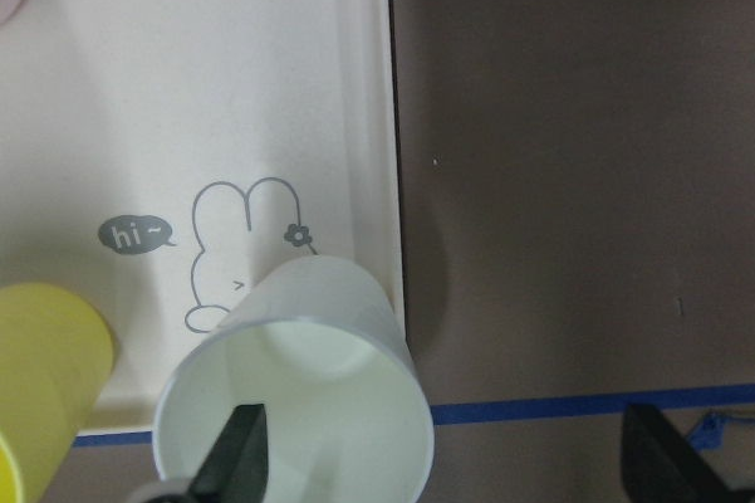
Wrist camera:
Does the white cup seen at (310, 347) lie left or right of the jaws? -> Left.
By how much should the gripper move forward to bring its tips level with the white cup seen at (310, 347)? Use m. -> 0.079 m.
